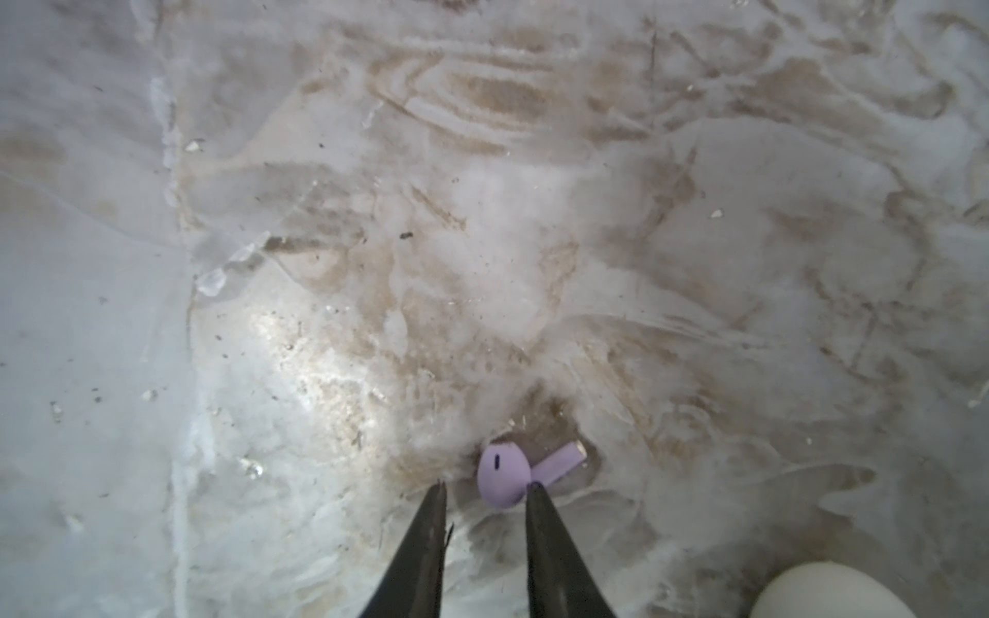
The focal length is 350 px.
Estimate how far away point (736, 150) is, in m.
0.11
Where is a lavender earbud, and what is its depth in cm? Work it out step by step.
Pixel: (506, 475)
Endpoints: (477, 476), (565, 474)
Apparent size = sqrt((565 - 477)^2 + (476 - 474)^2) = 88 px
Actual size ≈ 2.7 cm
Depth = focal length * actual size / apparent size = 350 * 2.7 / 88 = 10.7 cm
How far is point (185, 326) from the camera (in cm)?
10.0
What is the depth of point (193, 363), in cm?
10.0
